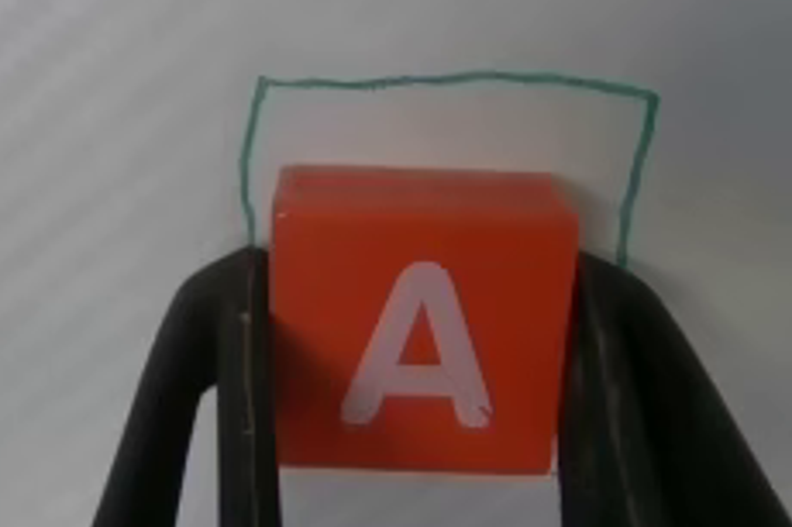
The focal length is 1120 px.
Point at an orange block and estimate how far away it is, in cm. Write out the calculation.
Location: (418, 253)
Edge pixels: (415, 470), (427, 171)
Apparent span = √((427 - 415)² + (470 - 171)²) = 299 px
Actual span ≈ 3.1 cm
Depth = focal length · actual span / apparent span = 1120 · 3.1 / 299 = 11.6 cm
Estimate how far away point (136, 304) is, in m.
0.128
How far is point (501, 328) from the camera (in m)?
0.109
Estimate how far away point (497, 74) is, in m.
0.116
